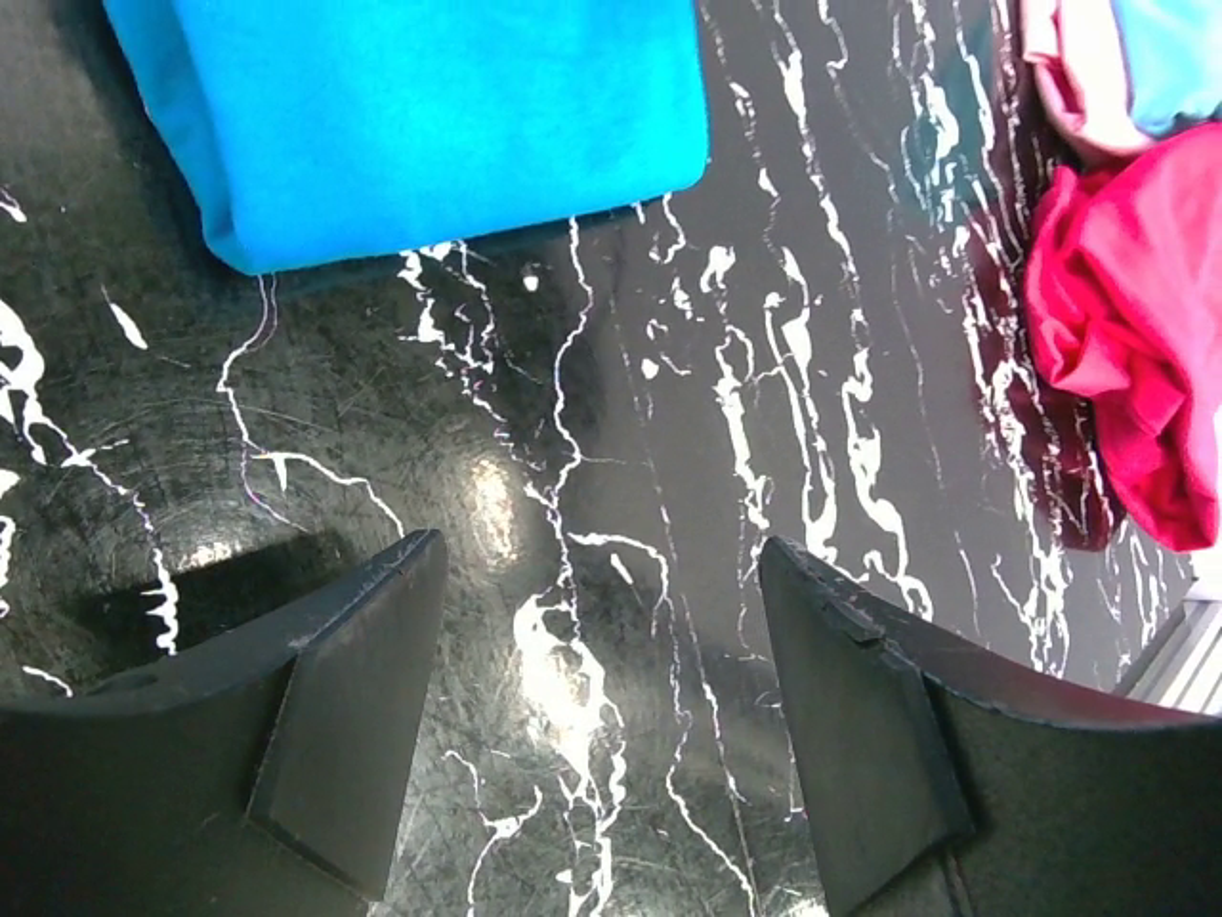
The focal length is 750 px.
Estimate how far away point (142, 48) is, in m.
0.148
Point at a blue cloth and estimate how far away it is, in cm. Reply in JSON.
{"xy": [333, 128], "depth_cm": 15.0}
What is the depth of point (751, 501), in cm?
26.5
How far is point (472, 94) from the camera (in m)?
0.173
